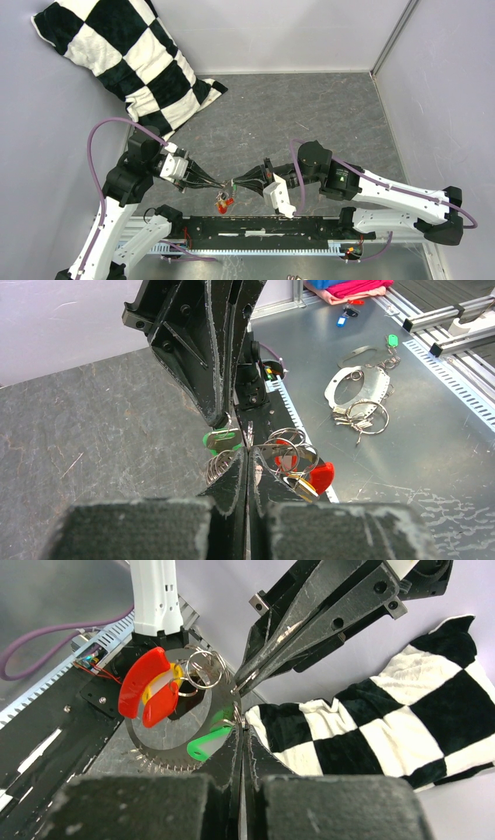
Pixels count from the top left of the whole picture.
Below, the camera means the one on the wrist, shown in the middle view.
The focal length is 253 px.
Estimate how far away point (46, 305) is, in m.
0.675
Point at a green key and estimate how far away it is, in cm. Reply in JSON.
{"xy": [222, 441], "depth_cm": 16.7}
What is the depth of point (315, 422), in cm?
54.8
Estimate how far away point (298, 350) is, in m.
0.694
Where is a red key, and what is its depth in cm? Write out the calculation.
Pixel: (320, 478)
Edge pixels: (312, 485), (334, 466)
Size in pixels = √((334 - 312)² + (485 - 466)²) = 29 px
Actual size ≈ 1.9 cm
Distance from the camera = focal length × actual size / size in pixels = 253 × 1.9 / 29 = 16.6 cm
